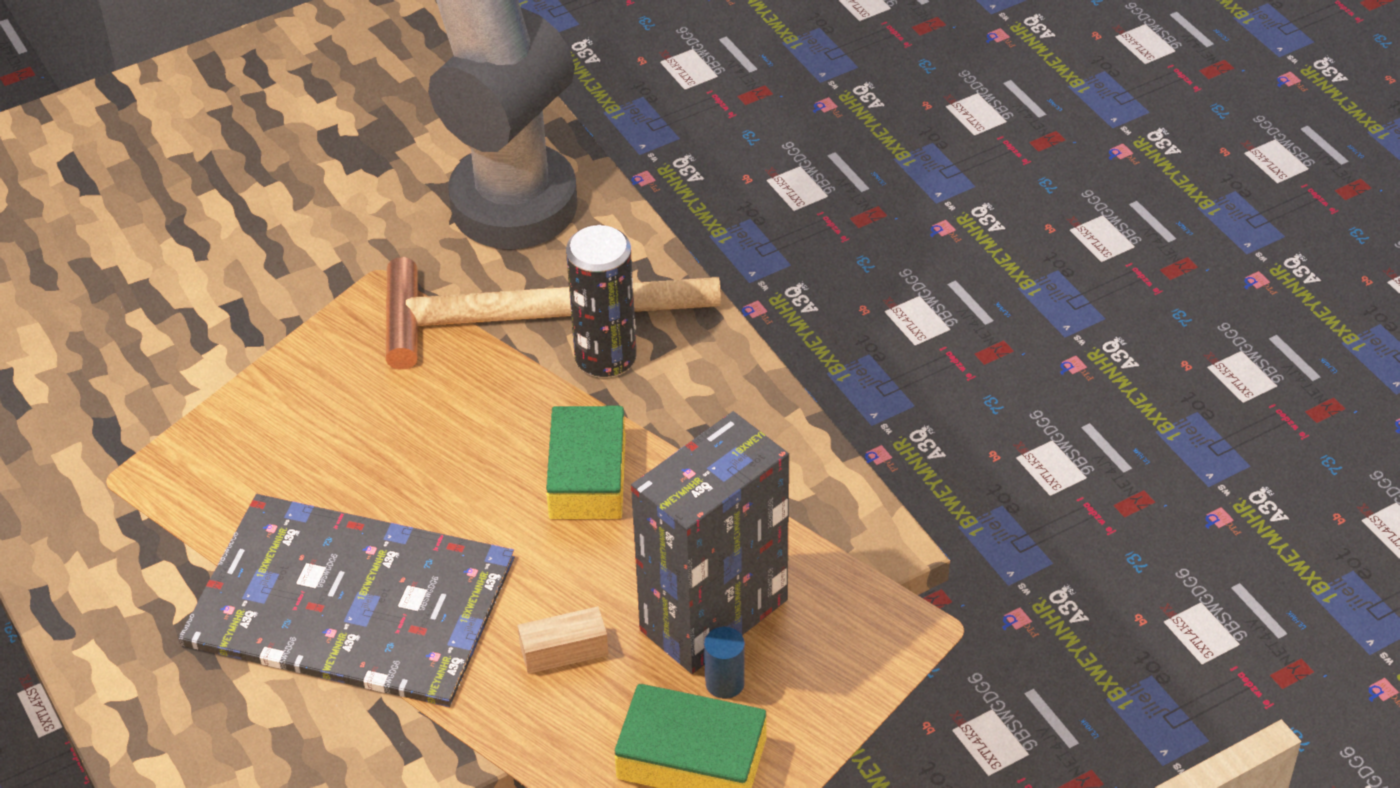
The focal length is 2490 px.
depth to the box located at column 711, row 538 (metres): 1.80
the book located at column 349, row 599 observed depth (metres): 1.93
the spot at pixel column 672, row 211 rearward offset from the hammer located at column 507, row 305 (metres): 0.99
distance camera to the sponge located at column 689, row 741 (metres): 1.81
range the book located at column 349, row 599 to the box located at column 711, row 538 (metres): 0.32
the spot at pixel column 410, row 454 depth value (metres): 2.05
